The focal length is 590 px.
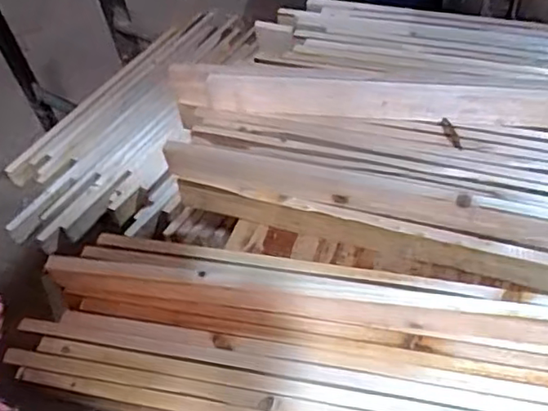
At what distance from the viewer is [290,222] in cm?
63.8

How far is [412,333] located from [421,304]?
3.9 centimetres

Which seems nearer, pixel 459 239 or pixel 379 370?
pixel 379 370

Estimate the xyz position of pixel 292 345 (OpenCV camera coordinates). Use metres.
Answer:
(0.017, 0.125, 0.521)

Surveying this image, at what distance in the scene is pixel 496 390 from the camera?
0.474 meters

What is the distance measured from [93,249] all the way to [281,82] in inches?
10.39

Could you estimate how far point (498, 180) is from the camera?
1.893ft

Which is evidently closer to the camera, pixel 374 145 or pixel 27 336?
pixel 27 336

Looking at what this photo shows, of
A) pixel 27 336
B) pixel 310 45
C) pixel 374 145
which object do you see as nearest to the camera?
pixel 27 336

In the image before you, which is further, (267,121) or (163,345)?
(267,121)

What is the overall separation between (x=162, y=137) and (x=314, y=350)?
64.6 cm

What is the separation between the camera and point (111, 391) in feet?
1.651

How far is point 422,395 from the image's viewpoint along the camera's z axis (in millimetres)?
477

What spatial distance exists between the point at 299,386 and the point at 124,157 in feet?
2.194

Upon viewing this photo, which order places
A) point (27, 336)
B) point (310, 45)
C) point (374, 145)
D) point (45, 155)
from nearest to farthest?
point (27, 336) < point (374, 145) < point (310, 45) < point (45, 155)

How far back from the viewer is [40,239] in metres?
0.952

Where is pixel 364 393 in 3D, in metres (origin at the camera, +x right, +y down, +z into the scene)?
(0.076, 0.157, 0.482)

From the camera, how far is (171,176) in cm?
92.2

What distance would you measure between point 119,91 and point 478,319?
2.911 feet

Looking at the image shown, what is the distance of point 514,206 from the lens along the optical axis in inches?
21.91

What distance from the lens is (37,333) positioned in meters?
0.551

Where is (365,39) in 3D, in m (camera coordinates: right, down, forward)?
(0.116, -0.208, 0.749)

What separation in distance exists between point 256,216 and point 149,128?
0.516m
